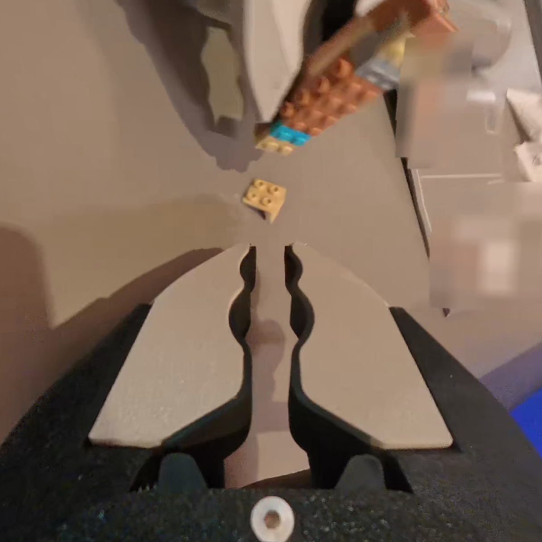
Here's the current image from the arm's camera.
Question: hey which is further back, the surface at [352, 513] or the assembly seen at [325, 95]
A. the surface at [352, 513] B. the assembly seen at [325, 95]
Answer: B. the assembly seen at [325, 95]

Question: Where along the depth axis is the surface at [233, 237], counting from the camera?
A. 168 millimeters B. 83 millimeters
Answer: A. 168 millimeters

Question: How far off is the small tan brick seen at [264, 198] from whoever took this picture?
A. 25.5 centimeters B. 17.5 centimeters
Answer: B. 17.5 centimeters

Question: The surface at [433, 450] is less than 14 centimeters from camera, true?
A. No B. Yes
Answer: B. Yes

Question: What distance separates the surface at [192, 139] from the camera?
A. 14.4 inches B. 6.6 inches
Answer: B. 6.6 inches

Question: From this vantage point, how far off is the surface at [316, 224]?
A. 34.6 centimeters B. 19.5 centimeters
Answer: B. 19.5 centimeters

